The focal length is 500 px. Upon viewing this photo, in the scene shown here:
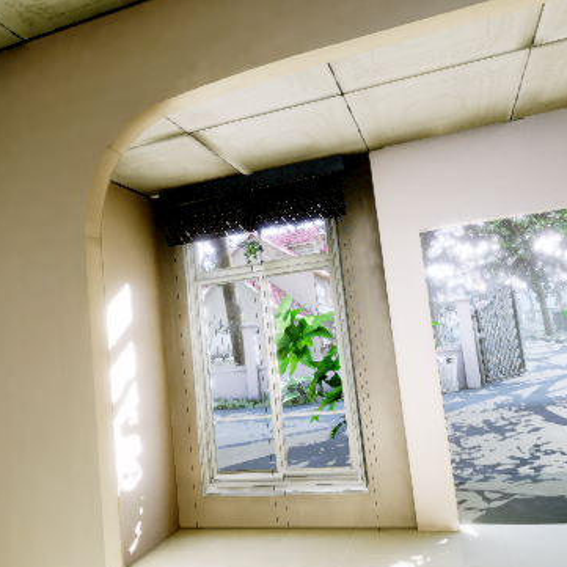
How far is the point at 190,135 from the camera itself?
128 inches

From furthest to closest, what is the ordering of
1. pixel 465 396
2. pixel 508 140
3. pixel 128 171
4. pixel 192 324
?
pixel 465 396 → pixel 192 324 → pixel 128 171 → pixel 508 140

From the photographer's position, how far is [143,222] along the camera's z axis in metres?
4.21

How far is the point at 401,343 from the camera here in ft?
11.8

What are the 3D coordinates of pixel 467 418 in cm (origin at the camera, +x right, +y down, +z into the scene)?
(349, 256, 940)

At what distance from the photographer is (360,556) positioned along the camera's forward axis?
3.16m

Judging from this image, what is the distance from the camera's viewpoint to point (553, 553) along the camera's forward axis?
9.50 feet

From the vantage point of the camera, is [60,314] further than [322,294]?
No

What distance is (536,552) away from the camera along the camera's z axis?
2.94m

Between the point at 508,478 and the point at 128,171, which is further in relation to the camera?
the point at 508,478

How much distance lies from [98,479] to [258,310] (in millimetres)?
26986

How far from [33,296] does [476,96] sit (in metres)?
2.72

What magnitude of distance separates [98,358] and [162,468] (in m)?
2.29

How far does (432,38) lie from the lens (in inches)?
95.8

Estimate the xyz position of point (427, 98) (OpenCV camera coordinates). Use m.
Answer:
(0.88, -1.12, 3.05)

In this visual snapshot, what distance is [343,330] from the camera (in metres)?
3.76

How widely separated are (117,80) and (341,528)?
3.27m

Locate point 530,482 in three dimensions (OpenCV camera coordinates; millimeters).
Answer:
(2100, 1697, 4205)

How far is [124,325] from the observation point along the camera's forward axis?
3.77 meters

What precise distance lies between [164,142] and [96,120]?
1263 millimetres

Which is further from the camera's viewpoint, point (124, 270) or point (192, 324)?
point (192, 324)

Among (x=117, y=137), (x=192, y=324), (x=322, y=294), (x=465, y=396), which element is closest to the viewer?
(x=117, y=137)

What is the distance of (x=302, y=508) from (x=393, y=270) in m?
1.91
